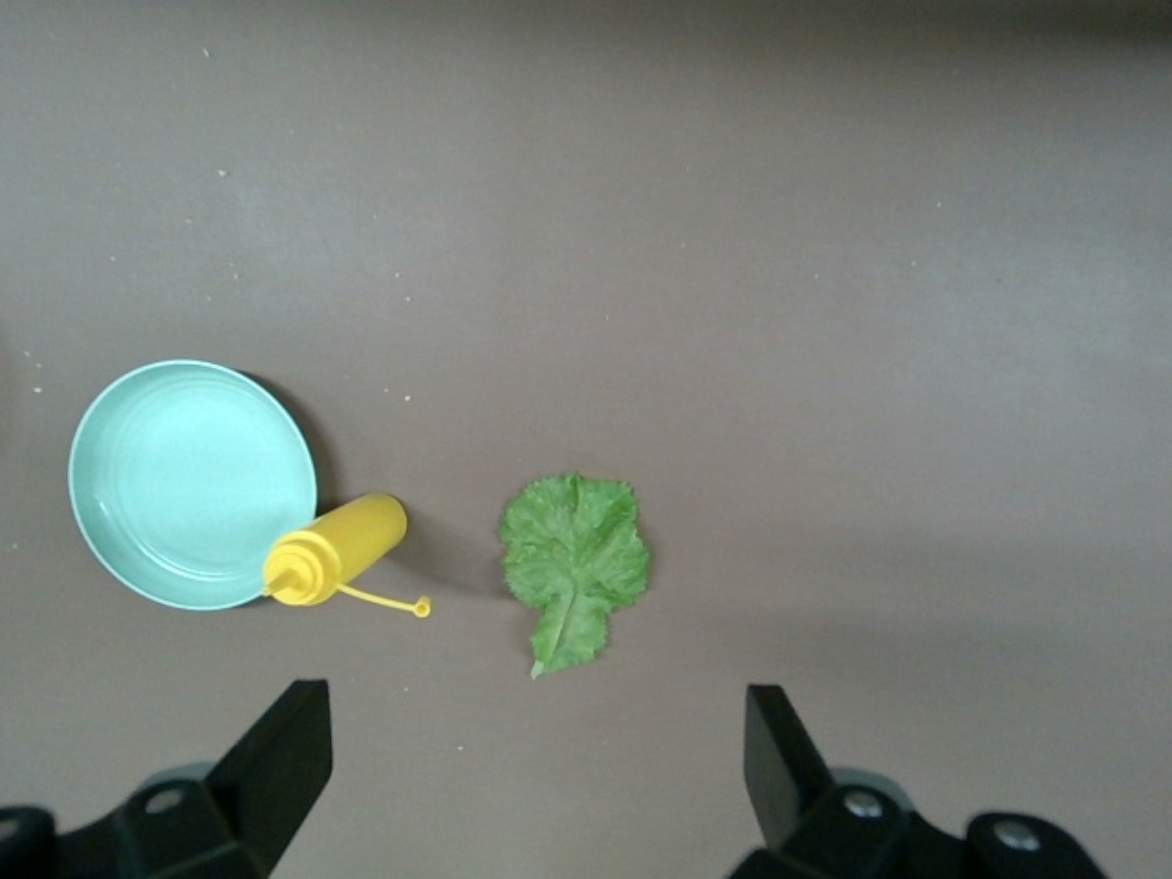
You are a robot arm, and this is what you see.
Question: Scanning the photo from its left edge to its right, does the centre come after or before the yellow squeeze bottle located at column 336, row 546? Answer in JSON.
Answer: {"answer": "after"}

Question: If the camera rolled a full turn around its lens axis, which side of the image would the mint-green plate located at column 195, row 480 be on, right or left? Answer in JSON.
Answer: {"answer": "left"}

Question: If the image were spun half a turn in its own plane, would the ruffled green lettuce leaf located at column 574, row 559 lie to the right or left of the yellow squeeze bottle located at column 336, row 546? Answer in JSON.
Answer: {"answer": "left"}

